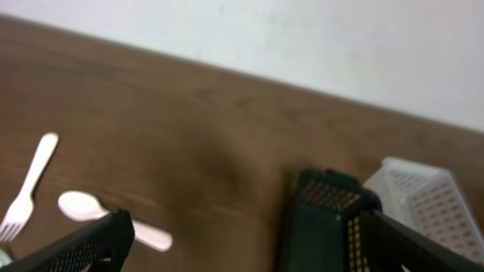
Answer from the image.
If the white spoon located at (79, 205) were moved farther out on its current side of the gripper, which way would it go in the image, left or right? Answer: left
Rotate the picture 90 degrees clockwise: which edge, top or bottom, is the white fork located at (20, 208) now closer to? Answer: top
